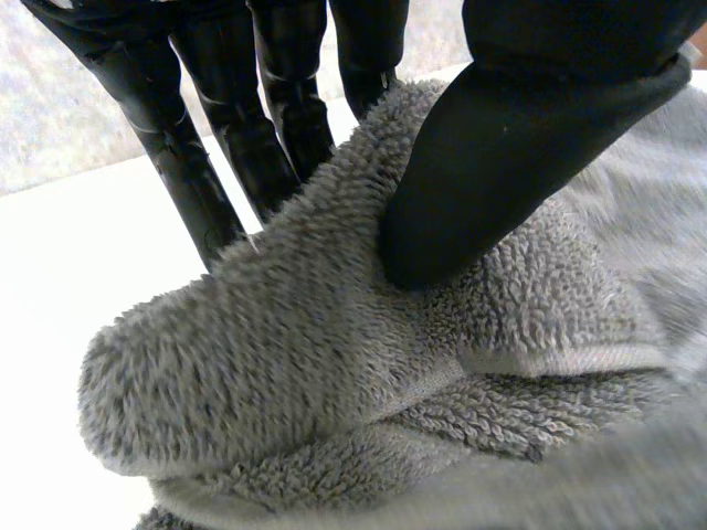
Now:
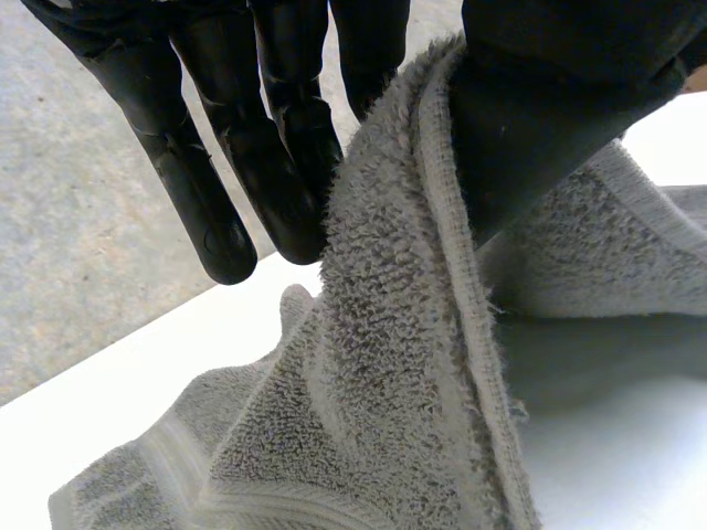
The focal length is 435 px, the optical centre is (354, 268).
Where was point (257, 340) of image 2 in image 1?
[150, 221]
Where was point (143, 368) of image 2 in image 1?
[8, 233]
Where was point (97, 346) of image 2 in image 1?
out of view
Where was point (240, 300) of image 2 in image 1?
[141, 182]
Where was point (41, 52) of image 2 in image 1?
out of view
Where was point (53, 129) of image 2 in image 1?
out of view
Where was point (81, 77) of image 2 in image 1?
out of view
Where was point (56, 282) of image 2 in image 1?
out of view
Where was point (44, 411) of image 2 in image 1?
out of view
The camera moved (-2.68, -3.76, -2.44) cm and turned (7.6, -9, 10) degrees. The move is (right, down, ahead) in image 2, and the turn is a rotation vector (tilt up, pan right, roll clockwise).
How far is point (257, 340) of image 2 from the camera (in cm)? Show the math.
Match in image 1: (150, 221)
Lens distortion: small
With the camera's turn undone = (150, 221) rotated by (-7.6, 9, -10) degrees = (228, 308)
Disparity in y = 308 − 340 = -32 px
Pixels from centre = 308 − 268 = 40 px
Depth = (focal length × move down − pixels from centre × move ahead) / disparity = (435 × (-3.76) − 40 × (-2.44)) / (-32) = (-1635.6 − (-97.6)) / (-32) = -1538 / (-32) = 48.1 cm
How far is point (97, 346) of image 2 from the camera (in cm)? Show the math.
Match in image 1: out of view, so can't triangulate
Estimated depth ≈ 60.7 cm
